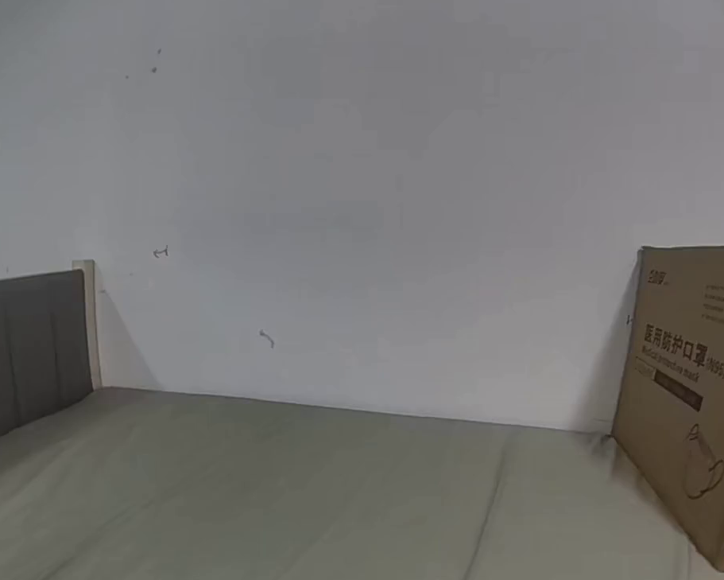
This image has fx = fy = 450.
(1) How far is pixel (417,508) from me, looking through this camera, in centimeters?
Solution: About 64.3 cm.
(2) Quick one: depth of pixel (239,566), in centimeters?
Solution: About 48.4 cm.
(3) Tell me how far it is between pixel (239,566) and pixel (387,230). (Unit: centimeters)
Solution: About 82.4 cm.
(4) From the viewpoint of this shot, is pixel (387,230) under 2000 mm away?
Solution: Yes.
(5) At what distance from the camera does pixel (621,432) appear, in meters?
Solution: About 0.958 m.
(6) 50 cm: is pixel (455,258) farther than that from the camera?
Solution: Yes.
